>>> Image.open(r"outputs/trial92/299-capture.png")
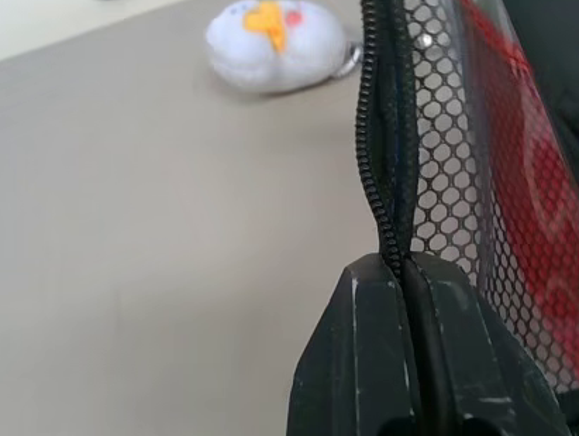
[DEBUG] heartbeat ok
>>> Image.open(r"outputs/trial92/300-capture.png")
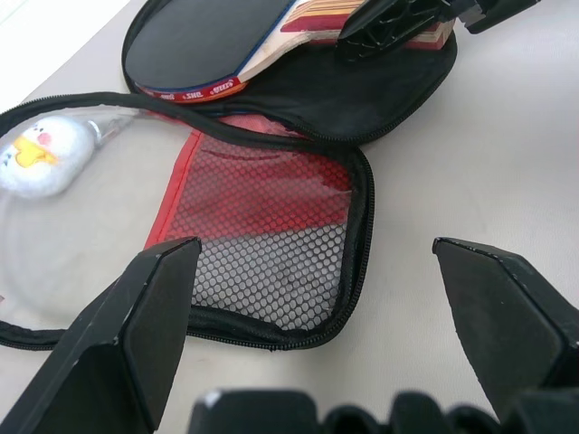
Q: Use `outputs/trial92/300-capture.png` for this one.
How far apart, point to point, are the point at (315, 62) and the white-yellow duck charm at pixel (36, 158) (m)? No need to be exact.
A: 0.20
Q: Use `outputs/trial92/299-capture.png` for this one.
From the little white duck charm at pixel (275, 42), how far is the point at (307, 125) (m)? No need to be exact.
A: 0.05
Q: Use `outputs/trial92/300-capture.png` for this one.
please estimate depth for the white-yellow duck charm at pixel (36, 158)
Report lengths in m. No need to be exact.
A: 0.25
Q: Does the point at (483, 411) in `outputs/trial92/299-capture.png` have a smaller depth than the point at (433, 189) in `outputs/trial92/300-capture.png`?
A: Yes.
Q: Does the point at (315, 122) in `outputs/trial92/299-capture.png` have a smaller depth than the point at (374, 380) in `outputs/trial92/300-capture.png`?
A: No.
